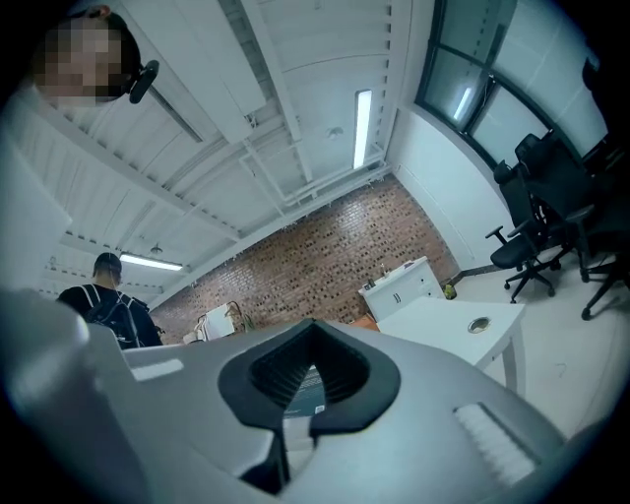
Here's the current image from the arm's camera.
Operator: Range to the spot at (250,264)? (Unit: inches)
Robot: Depth: 106.4 in.
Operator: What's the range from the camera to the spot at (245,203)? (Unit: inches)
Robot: 92.9 in or so.
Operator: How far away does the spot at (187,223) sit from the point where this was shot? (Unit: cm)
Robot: 201.0 cm from the camera.
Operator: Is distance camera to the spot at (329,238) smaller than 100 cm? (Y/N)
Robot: N
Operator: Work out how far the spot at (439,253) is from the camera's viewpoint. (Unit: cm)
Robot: That's 215.8 cm.
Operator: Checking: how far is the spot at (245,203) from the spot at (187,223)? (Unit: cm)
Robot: It's about 105.9 cm.
